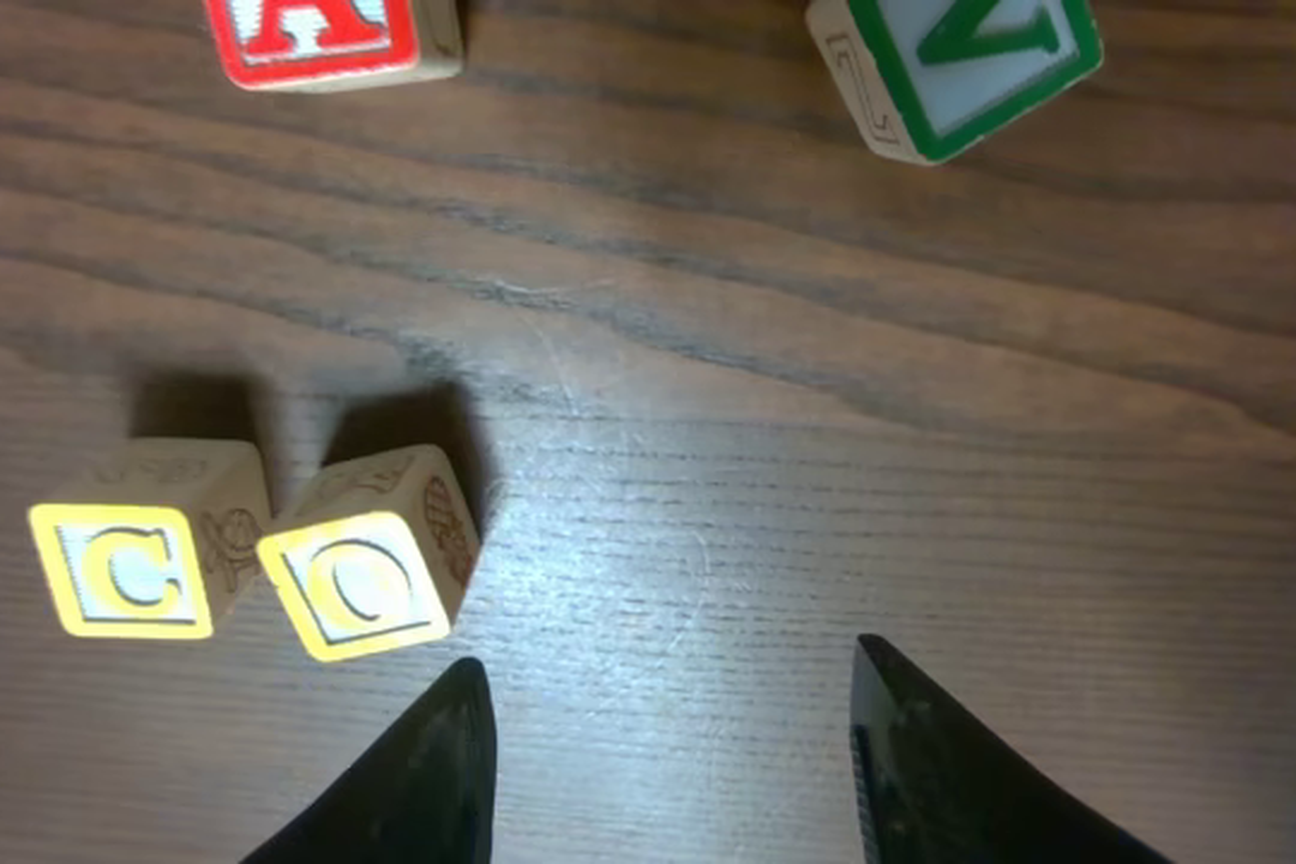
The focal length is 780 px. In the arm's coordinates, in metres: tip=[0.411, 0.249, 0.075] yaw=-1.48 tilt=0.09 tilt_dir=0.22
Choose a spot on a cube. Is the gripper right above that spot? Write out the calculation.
Cube: pixel (318, 46)
Where the gripper would land: (656, 465)
Offset right in the picture ≈ -0.049 m
Offset up in the picture ≈ 0.080 m
Picture right, in the arm's axes = (cos(yaw), sin(yaw)) = (cos(-1.48), sin(-1.48)) = (0.091, -0.996)
Picture up, in the arm's axes = (-sin(yaw), cos(yaw)) = (0.996, 0.091)
Move = offset right * picture right + offset up * picture up = -0.049 * (0.091, -0.996) + 0.080 * (0.996, 0.091) = (0.075, 0.056) m
New position = tip + move = (0.411, 0.249) + (0.075, 0.056) = (0.486, 0.305) m
Length of the move = sqrt(0.075^2 + 0.056^2) = 0.094 m
Lined up (within 0.02 m)? 0.094 >= 0.02, so no
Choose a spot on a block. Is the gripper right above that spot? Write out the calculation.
Block: pixel (147, 529)
Where the gripper would land: (656, 465)
Offset right in the picture ≈ -0.093 m
Offset up in the picture ≈ -0.001 m
Picture right, in the arm's axes = (cos(yaw), sin(yaw)) = (cos(-1.48), sin(-1.48)) = (0.091, -0.996)
Picture up, in the arm's axes = (-sin(yaw), cos(yaw)) = (0.996, 0.091)
Move = offset right * picture right + offset up * picture up = -0.093 * (0.091, -0.996) + (-0.001) * (0.996, 0.091) = (-0.009, 0.093) m
New position = tip + move = (0.411, 0.249) + (-0.009, 0.093) = (0.402, 0.342) m
Length of the move = sqrt((-0.009)^2 + 0.093^2) = 0.093 m
Lined up (within 0.02 m)? 0.093 >= 0.02, so no
